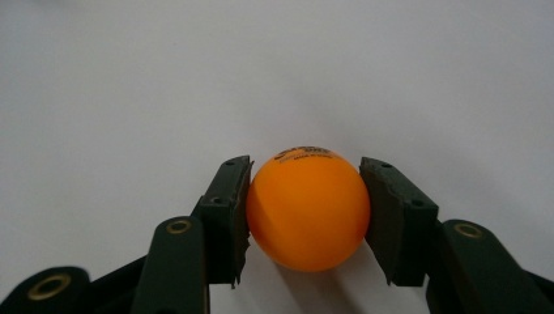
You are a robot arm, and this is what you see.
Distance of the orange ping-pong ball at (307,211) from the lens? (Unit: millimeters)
Its depth is about 72 millimeters.
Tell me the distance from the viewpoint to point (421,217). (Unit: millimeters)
Estimated at 67 millimeters.
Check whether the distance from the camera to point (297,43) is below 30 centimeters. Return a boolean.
true
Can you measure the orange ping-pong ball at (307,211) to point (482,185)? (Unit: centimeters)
That's roughly 9.2 centimeters.
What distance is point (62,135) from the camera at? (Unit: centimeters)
The camera is 14.7 centimeters from point (62,135).
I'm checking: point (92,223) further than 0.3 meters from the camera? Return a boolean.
false
